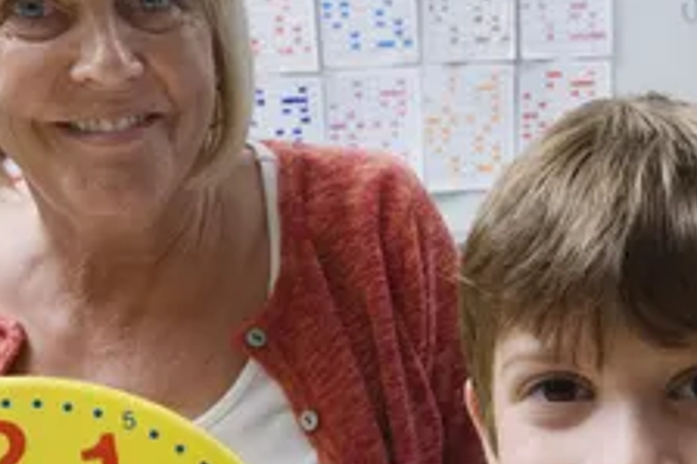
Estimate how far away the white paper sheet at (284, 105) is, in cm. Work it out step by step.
Opposite edges: (252, 112), (324, 112)
True size ≈ 13.5 cm
Apparent size = 324 − 252 = 72 px
Focal length ≈ 1310 px
Depth = focal length × true size / apparent size = 1310 × 13.5 / 72 = 245.6 cm
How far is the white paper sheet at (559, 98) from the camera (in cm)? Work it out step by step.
Opposite edges: (517, 92), (612, 92)
True size ≈ 18.5 cm
Apparent size = 612 − 517 = 95 px
Depth = focal length × true size / apparent size = 1310 × 18.5 / 95 = 255.1 cm
